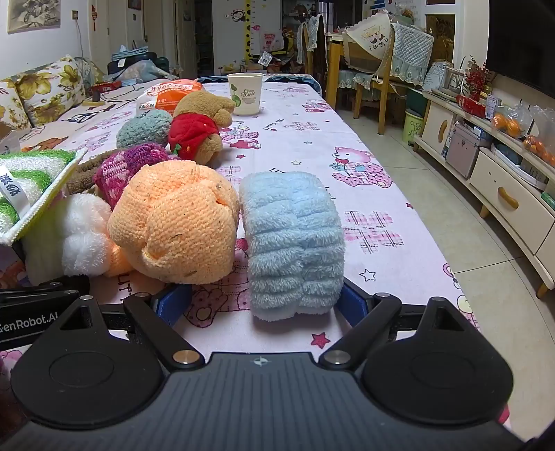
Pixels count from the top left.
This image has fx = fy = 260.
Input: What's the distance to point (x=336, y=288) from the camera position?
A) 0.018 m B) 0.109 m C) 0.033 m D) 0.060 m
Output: B
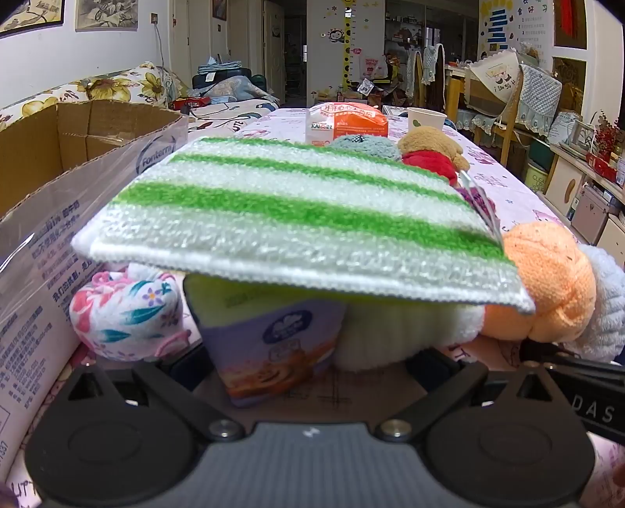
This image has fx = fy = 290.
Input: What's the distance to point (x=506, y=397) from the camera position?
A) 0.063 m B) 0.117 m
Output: A
